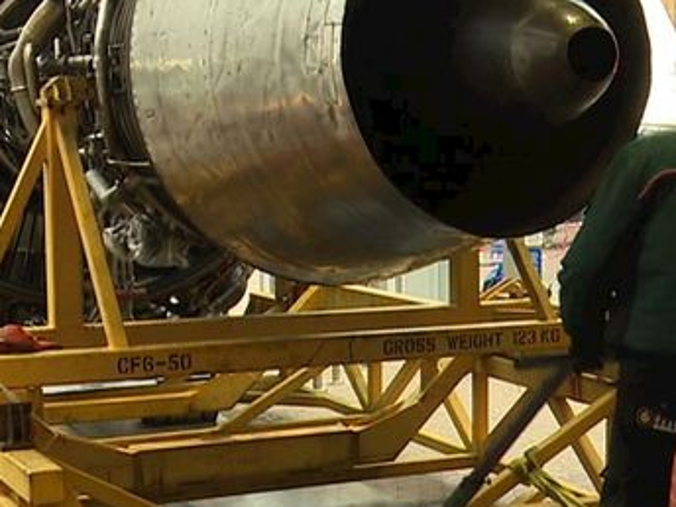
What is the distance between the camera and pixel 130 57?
445 cm

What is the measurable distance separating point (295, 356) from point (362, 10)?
46.0 inches

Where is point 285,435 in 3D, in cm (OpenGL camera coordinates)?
(-18, -63, -541)

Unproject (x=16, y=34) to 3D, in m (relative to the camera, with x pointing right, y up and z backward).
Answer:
(-1.21, 0.83, -6.20)

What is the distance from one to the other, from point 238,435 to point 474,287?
3.99 ft

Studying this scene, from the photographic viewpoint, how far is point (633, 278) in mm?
3621

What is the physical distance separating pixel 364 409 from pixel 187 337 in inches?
98.0

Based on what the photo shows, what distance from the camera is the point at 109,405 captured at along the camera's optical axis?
6546mm

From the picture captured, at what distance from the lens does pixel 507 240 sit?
4558 mm

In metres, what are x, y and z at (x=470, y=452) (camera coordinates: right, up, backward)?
(0.49, -0.74, -5.71)

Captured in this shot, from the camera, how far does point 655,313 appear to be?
11.5 ft

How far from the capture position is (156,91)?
14.1 ft

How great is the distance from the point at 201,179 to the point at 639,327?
130 cm

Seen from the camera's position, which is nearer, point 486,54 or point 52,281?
point 486,54

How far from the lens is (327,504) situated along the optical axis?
629cm

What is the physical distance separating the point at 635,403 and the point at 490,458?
1.03m

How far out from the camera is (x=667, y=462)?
3651 mm

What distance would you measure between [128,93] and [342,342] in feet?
3.08

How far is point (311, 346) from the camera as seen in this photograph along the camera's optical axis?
4592 mm
